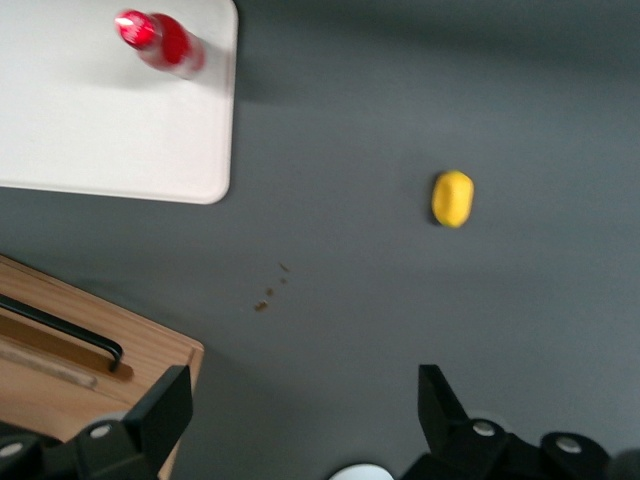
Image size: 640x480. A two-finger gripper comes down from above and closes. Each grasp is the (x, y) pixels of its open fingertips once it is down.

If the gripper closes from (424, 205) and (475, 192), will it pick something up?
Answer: Yes

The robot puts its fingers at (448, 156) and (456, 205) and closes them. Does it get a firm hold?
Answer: No

